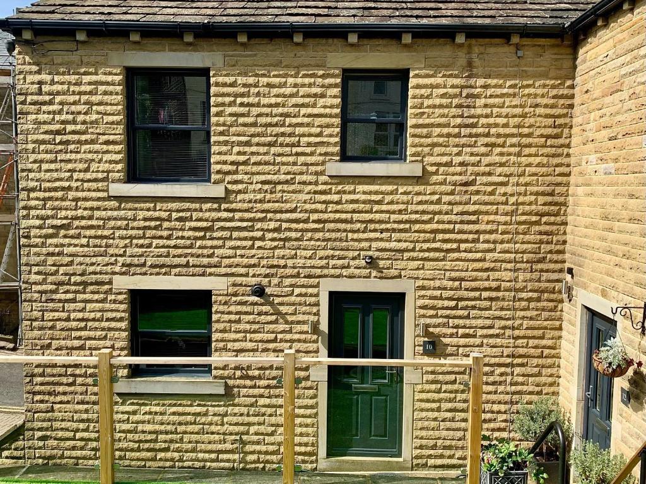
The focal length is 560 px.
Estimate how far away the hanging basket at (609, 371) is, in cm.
546.5
